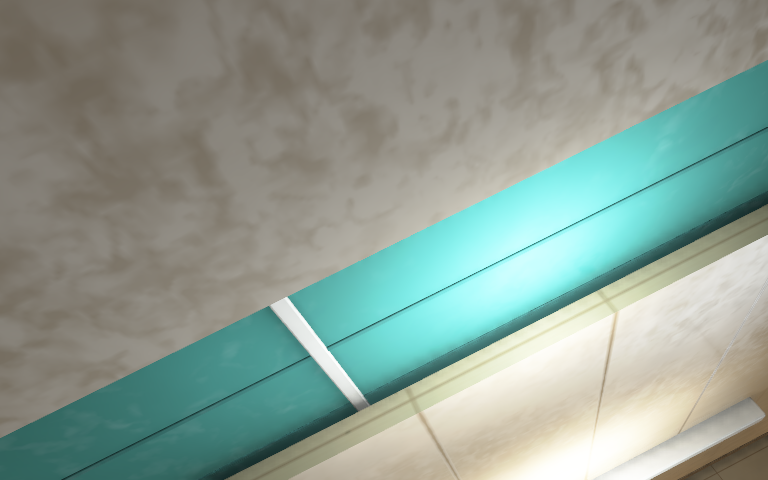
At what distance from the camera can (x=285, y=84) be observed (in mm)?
311

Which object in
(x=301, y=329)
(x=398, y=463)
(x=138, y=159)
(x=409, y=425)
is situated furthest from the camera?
(x=398, y=463)

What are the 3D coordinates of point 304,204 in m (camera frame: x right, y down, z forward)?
(-0.056, -0.025, 0.381)

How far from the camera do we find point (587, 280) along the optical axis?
760mm

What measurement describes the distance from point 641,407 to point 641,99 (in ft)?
3.021

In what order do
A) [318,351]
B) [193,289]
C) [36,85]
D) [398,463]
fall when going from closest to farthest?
[36,85] < [193,289] < [318,351] < [398,463]

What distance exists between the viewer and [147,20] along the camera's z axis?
0.260m

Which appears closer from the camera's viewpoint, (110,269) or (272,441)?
(110,269)

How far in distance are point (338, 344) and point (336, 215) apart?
26.8cm

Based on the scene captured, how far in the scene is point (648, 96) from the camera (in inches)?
17.35

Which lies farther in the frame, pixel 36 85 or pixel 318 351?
pixel 318 351

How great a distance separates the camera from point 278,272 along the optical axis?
421mm

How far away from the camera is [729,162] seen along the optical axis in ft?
2.228

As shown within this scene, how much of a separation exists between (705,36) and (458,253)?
11.76 inches

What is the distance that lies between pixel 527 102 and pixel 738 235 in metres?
0.540

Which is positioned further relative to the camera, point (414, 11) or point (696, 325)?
point (696, 325)

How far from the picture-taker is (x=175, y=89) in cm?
28.9

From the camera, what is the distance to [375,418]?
2.391 feet

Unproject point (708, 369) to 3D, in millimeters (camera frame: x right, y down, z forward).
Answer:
(689, 275, 1141)

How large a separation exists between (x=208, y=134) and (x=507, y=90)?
0.672 feet

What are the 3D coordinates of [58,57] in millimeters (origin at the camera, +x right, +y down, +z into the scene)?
(-155, -87, 257)

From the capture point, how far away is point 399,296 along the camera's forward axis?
610mm

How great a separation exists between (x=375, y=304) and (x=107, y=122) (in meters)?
0.370
